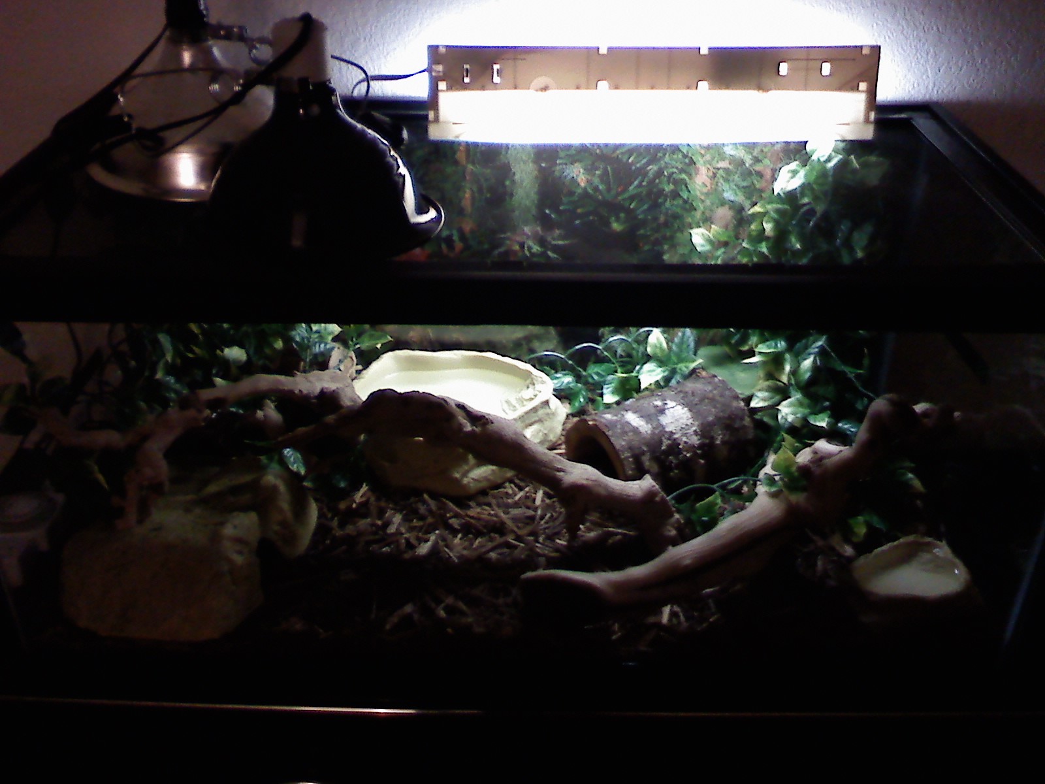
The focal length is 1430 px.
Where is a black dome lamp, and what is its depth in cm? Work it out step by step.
Pixel: (317, 172)
Edges: (273, 29), (367, 259)
Span in pixels = √((367 - 273)² + (259 - 29)²) = 248 px
Physical span ≈ 21.5 cm
Distance from the camera = focal length × physical span / span in pixels = 1430 × 21.5 / 248 = 124.0 cm
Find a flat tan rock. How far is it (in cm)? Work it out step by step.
Pixel: (164, 574)
Edges: (62, 590), (256, 559)
Span in pixels = √((256 - 62)² + (590 - 559)²) = 196 px
Physical span ≈ 19.5 cm
Distance from the camera = focal length × physical span / span in pixels = 1430 × 19.5 / 196 = 142.3 cm
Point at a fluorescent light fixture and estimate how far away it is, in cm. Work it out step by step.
Pixel: (654, 93)
Edges: (428, 97), (874, 93)
Span in pixels = √((874 - 428)² + (97 - 93)²) = 446 px
Physical span ≈ 46.5 cm
Distance from the camera = focal length × physical span / span in pixels = 1430 × 46.5 / 446 = 149.1 cm
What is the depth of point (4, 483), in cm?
146.4
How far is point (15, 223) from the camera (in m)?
1.276
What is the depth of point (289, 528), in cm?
147.1
